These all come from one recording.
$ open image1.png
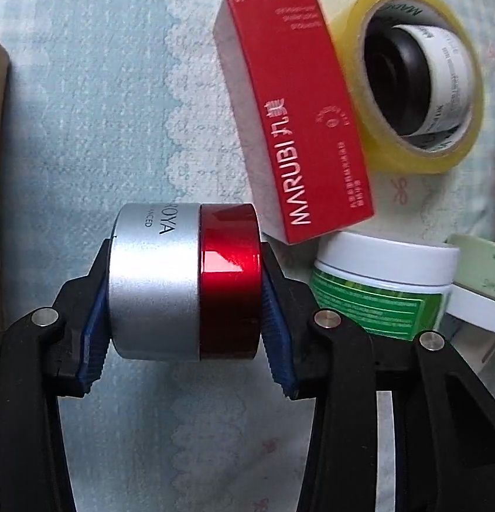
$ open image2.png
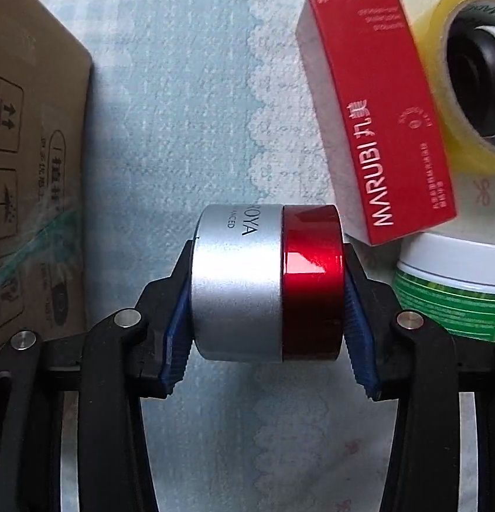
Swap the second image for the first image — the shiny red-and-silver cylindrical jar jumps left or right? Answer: Left
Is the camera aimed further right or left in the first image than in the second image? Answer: Right
